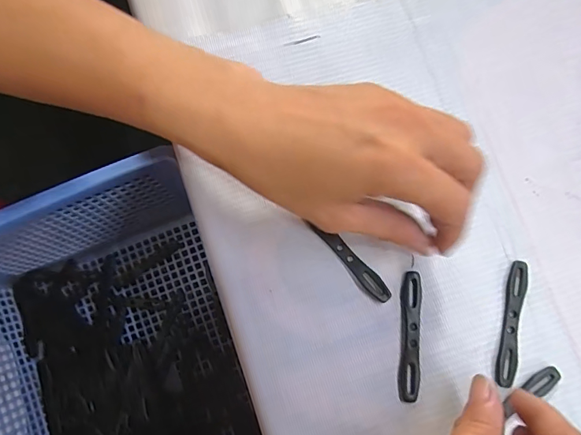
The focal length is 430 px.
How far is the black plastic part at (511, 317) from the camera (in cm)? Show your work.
Endpoints: (520, 260), (503, 387)
True span ≈ 7.2 cm
Span in pixels = √((520 − 503)² + (387 − 260)²) = 128 px
Depth = focal length × true span / span in pixels = 430 × 7.2 / 128 = 24.2 cm
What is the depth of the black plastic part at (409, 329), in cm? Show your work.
Endpoints: (410, 270), (408, 403)
True span ≈ 7.3 cm
Span in pixels = √((410 − 408)² + (403 − 270)²) = 133 px
Depth = focal length × true span / span in pixels = 430 × 7.3 / 133 = 23.6 cm
